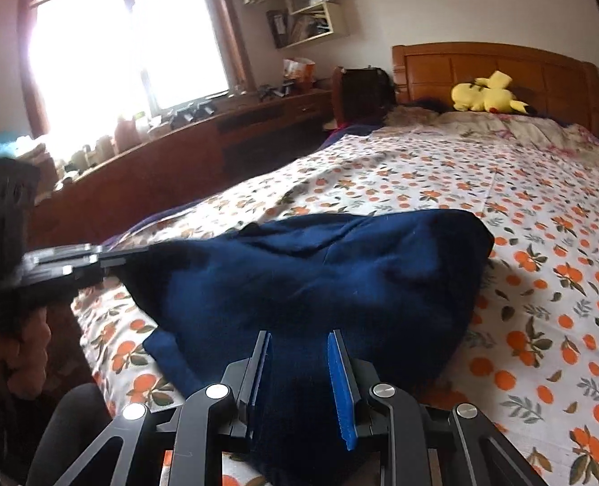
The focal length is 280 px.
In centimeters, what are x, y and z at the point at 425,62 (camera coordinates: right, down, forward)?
(84.0, -125.6, 144.7)

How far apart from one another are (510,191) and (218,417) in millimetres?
644

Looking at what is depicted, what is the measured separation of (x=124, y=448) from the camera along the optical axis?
4.2 cm

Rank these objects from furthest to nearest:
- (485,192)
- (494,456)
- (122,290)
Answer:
(485,192) → (122,290) → (494,456)

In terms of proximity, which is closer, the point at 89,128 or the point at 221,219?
the point at 221,219

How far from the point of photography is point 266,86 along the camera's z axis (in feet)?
6.061

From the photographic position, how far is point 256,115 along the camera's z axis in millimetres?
1484

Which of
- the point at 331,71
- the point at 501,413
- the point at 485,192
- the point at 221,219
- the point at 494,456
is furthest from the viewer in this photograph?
the point at 331,71

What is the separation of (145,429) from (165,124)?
4.715ft

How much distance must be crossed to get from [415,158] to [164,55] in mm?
1802

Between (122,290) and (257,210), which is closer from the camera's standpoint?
(122,290)

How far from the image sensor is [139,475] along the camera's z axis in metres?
0.038

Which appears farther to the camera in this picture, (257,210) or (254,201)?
(254,201)

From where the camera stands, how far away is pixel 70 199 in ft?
2.703

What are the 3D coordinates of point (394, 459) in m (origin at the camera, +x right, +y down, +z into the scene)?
(0.021, 0.046, 0.043)

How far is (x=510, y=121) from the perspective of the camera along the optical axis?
100.0 centimetres

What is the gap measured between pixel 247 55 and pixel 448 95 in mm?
1472

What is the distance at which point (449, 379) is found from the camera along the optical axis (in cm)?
17.3

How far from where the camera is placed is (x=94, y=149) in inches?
43.52

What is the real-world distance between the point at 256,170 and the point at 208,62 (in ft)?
3.536

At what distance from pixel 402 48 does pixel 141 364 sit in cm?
218.8

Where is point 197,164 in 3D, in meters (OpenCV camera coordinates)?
(-0.493, -0.391, 1.250)

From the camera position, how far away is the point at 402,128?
1.231m
